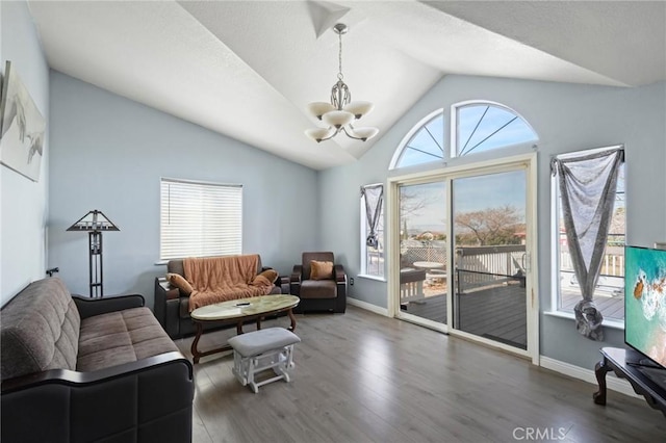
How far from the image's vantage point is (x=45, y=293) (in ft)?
6.83

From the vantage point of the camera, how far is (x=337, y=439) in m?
1.91

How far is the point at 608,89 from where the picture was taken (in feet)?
8.19

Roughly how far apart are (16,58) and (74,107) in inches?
83.8

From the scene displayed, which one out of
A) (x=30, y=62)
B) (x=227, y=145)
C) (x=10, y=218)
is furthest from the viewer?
(x=227, y=145)

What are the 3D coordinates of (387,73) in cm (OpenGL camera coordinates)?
(63, 170, -338)

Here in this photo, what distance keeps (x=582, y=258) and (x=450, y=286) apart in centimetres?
147

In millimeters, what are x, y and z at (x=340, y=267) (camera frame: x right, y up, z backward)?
(138, -822, -5215)

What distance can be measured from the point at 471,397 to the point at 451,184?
242cm

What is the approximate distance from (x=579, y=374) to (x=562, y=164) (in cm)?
191

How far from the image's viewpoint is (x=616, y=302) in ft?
8.32

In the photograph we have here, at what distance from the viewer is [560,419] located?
82.4 inches

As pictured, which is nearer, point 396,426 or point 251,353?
point 396,426

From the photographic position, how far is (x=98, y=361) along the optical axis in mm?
2008

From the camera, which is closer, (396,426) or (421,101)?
(396,426)

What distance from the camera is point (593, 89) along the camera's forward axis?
2.58 meters

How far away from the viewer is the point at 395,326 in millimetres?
4148

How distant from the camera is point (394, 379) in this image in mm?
2664

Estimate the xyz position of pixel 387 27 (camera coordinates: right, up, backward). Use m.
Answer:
(0.48, 1.71, -2.59)

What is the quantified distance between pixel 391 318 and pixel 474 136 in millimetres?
2797

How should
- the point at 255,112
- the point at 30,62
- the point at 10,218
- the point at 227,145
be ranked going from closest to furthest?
the point at 10,218 → the point at 30,62 → the point at 255,112 → the point at 227,145

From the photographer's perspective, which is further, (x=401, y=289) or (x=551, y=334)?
(x=401, y=289)

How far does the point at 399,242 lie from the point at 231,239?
113 inches
